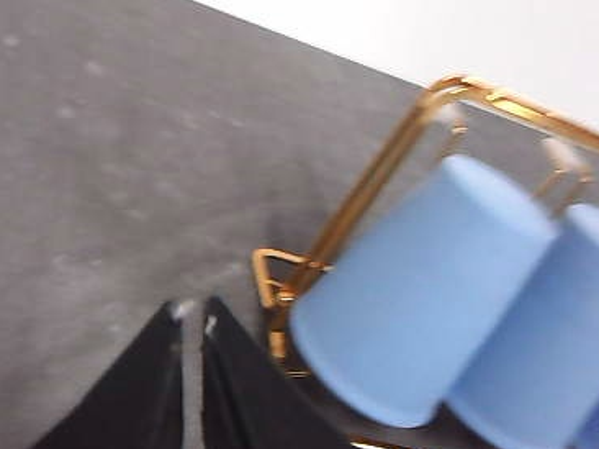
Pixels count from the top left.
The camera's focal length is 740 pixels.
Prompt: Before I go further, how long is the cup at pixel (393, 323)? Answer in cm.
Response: 13.0 cm

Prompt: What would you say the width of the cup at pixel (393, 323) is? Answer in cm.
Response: 7.1 cm

